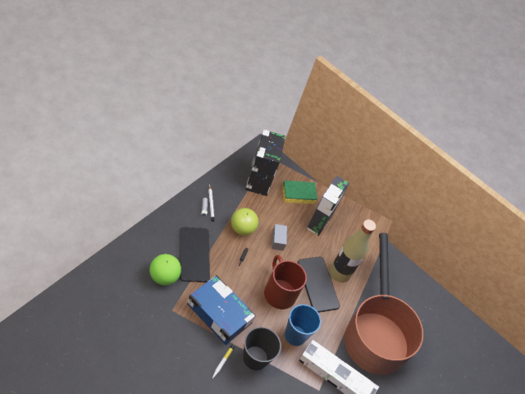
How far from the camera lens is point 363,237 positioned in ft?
5.662

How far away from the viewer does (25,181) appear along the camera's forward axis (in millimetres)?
2930

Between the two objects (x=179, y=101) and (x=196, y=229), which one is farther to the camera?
(x=179, y=101)

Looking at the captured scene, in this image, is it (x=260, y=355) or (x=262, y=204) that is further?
(x=262, y=204)

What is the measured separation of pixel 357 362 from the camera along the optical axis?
5.711ft

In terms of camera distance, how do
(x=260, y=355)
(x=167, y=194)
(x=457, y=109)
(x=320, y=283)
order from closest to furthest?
(x=260, y=355) → (x=320, y=283) → (x=167, y=194) → (x=457, y=109)

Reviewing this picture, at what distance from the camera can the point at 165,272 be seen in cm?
170.6

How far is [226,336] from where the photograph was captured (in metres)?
1.670

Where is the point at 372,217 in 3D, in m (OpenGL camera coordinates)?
(0.310, -0.059, -2.020)

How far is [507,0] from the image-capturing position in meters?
4.434

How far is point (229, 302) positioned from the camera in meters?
1.715

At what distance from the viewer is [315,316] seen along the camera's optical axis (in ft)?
5.603

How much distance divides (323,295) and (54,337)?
2.168ft

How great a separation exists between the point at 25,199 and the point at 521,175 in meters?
2.344

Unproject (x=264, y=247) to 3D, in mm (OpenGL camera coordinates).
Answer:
(5, -132, -1884)

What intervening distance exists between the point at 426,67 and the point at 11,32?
2.137m

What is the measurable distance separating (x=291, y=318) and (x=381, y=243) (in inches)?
12.10
